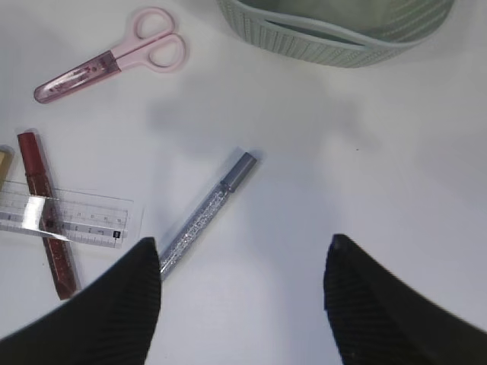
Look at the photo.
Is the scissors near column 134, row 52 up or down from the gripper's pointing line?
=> up
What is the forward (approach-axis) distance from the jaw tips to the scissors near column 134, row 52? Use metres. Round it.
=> 0.21 m
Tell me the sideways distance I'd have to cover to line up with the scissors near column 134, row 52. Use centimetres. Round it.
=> 8 cm to the left
